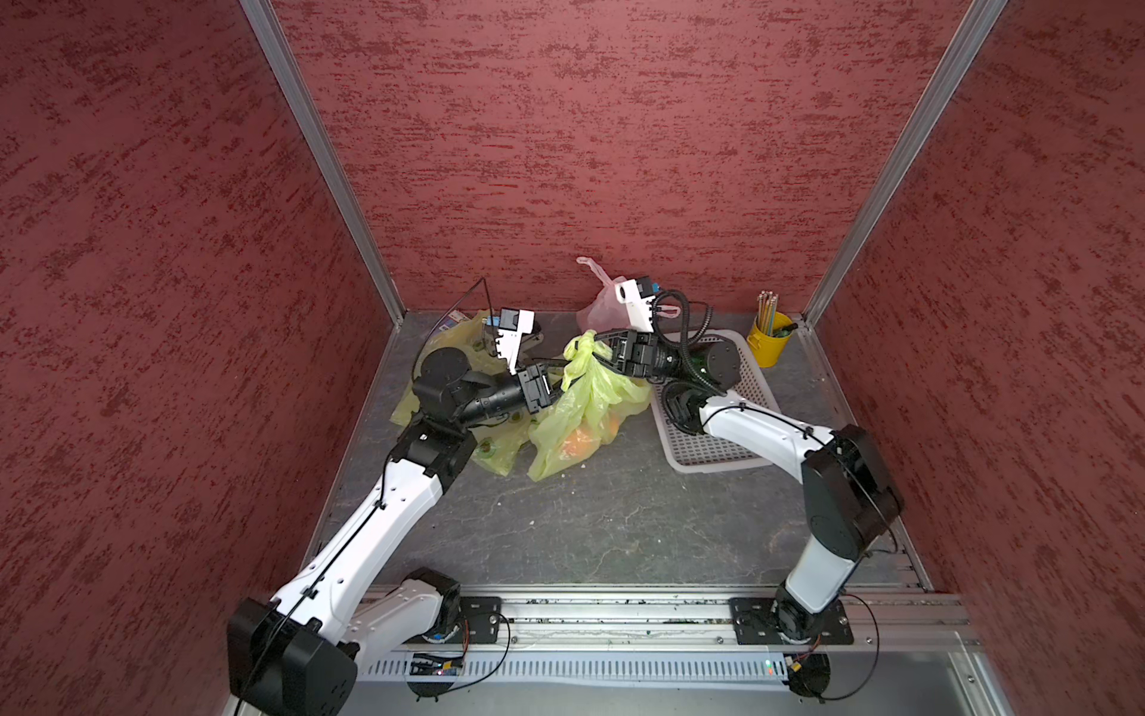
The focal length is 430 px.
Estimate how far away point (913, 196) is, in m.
0.896
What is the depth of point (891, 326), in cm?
95.4
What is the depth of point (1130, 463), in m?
0.536
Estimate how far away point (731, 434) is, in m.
0.611
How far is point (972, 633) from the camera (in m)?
0.747
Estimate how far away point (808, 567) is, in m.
0.597
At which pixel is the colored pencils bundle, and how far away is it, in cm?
(767, 301), 102.4 cm
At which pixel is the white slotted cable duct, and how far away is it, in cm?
(389, 666), 71.6 cm
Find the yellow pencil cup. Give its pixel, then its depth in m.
(770, 351), 1.071 m
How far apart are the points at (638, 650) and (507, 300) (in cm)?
88.4
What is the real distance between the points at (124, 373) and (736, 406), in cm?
78.1
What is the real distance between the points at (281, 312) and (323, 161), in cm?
34.3
